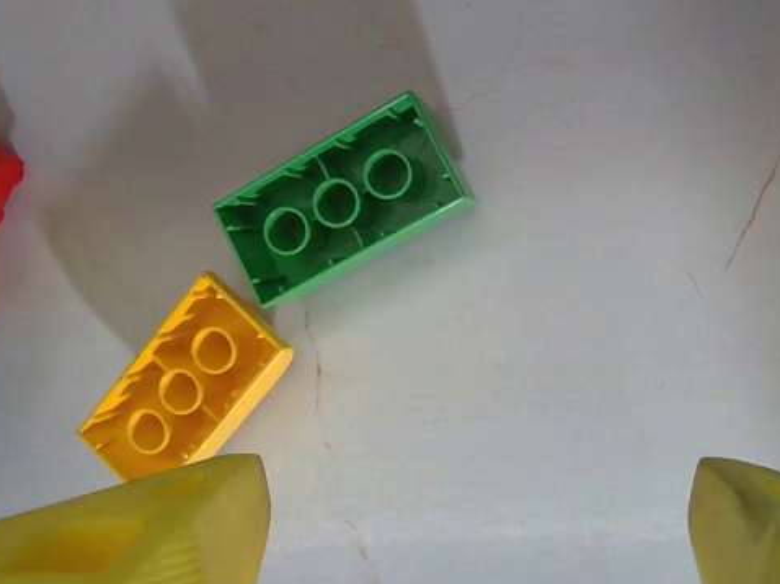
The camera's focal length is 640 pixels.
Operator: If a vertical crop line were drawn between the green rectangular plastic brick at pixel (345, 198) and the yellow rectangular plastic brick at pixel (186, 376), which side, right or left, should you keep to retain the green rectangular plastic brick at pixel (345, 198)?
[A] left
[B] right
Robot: B
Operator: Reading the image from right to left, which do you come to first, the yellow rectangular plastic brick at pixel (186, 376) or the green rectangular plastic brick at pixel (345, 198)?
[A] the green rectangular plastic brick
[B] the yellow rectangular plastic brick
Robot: A
